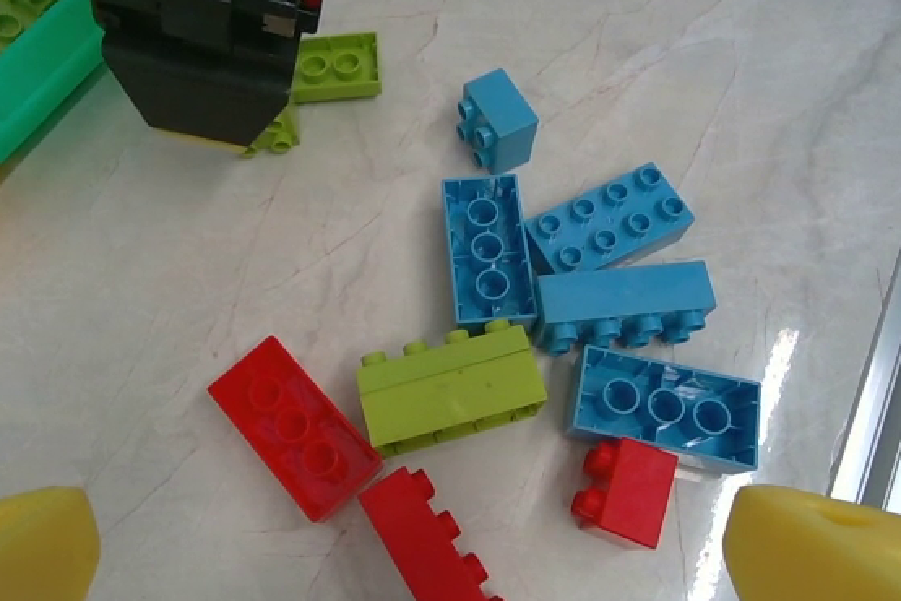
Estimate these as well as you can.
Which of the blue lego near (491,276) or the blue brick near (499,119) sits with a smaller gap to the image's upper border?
the blue brick
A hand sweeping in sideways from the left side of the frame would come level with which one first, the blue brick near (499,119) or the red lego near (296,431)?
the red lego
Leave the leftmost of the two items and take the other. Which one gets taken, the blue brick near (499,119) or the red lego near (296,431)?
the blue brick
